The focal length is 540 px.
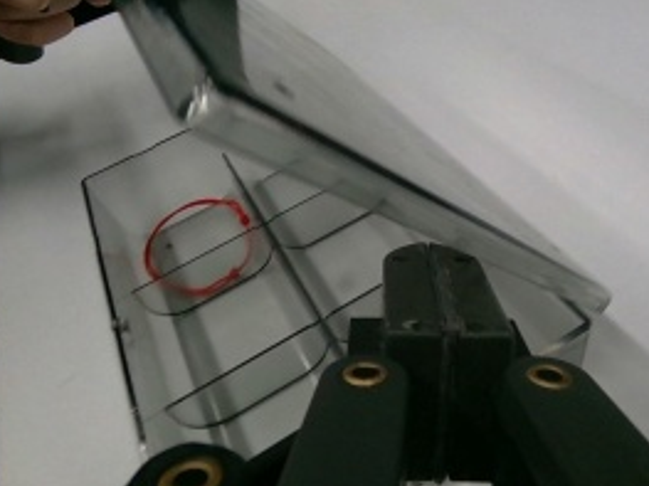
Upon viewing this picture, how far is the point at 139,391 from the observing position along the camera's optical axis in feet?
0.549

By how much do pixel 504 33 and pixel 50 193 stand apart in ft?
0.959

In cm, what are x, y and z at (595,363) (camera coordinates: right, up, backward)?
(9.3, -4.2, -17.6)

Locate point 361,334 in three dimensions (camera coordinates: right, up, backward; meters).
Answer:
(0.006, -0.014, -0.085)

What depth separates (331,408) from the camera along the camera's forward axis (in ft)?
0.205

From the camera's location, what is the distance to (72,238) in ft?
0.987

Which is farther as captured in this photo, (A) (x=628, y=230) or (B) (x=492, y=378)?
(A) (x=628, y=230)

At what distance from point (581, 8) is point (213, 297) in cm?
28.0

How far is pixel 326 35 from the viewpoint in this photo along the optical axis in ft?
1.246

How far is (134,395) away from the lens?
16.2 centimetres

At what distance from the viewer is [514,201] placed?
233 mm

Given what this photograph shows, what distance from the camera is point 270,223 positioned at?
22.9 centimetres

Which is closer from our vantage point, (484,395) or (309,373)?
(484,395)

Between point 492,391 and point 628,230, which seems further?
point 628,230

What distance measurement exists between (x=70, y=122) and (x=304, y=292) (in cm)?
26.6

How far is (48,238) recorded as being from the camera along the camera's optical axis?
1.005ft

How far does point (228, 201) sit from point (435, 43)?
17.1 centimetres

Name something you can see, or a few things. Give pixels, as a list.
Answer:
- half-lowered lid [344,136]
